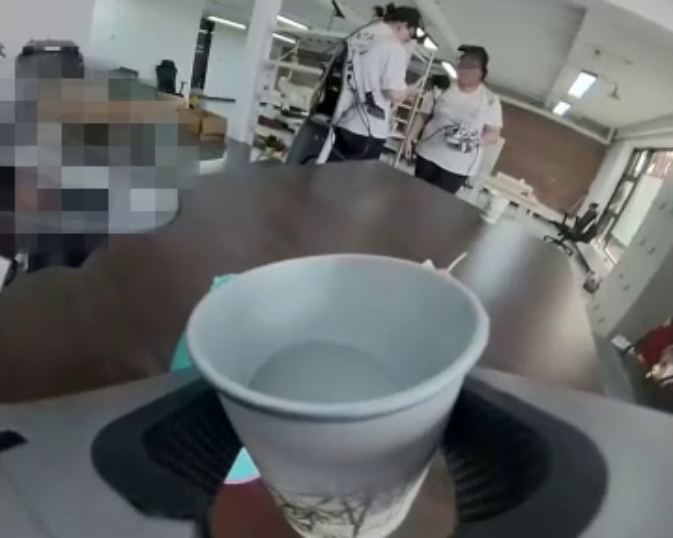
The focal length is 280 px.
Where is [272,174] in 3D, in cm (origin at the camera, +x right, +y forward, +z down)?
(-15.2, 62.5, -21.9)

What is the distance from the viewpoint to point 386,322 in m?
0.10

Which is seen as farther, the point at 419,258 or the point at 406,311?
the point at 419,258

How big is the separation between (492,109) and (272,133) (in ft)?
9.34

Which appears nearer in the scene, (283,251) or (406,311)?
(406,311)

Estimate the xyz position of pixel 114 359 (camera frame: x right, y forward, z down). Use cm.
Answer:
(-18.5, 20.1, 8.2)

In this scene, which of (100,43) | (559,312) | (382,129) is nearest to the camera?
(559,312)

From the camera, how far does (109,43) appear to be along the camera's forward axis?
11.681 ft

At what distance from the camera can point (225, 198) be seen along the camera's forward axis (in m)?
0.47

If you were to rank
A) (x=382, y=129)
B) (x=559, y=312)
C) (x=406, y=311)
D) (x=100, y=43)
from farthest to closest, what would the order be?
(x=100, y=43), (x=382, y=129), (x=559, y=312), (x=406, y=311)

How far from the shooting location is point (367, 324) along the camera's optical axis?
0.10 meters

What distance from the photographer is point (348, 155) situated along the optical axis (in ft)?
4.97

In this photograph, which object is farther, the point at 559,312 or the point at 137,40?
the point at 137,40

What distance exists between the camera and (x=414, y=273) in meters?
0.10

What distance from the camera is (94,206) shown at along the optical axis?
0.372 ft

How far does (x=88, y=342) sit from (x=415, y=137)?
2052 mm

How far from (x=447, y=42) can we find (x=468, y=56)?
11.030ft

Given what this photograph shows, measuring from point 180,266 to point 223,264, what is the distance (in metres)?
0.05

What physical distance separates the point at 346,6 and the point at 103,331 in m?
5.79

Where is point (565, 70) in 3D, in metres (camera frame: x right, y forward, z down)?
(2.976, 2.450, -2.450)

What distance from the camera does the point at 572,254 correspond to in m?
4.16

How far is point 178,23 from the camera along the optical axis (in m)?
4.26

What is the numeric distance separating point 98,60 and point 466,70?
6.60m
